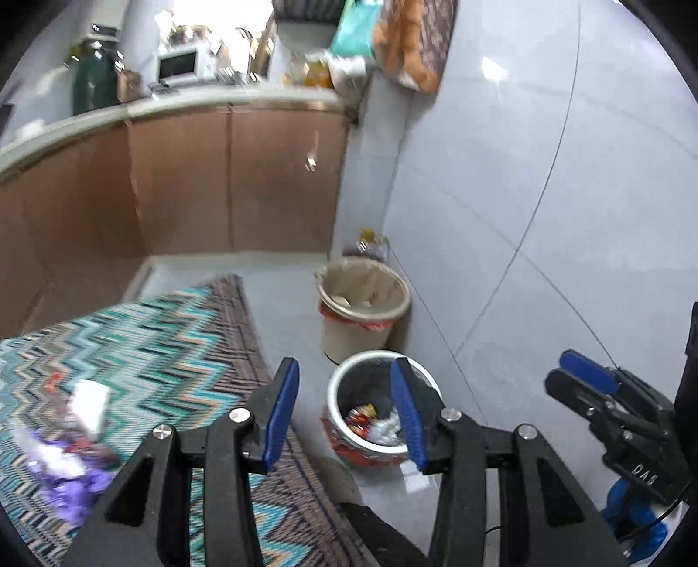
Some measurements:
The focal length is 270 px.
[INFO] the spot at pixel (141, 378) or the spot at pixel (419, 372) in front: spot at pixel (141, 378)
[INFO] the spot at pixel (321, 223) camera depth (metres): 1.139
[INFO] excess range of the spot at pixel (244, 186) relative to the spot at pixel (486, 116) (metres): 0.539
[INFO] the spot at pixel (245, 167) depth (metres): 0.897
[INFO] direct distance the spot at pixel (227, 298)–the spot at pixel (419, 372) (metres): 0.442
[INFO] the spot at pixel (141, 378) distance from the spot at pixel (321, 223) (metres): 0.990
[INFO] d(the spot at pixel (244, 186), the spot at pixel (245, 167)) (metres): 0.077
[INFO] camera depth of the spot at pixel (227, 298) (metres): 0.363
